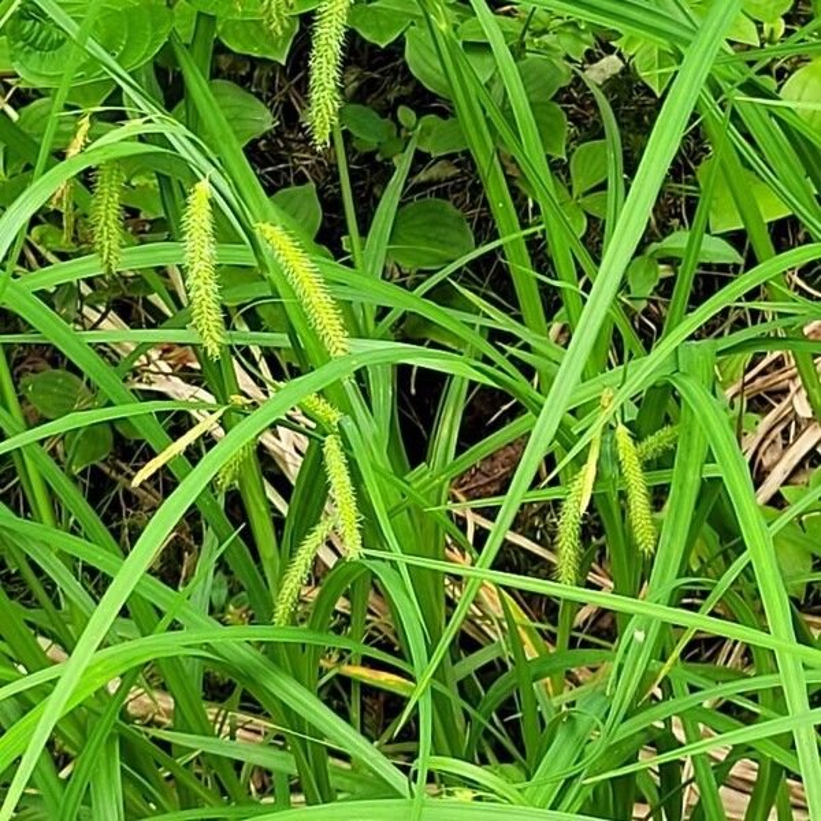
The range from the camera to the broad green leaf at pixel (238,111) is 56.8 cm.
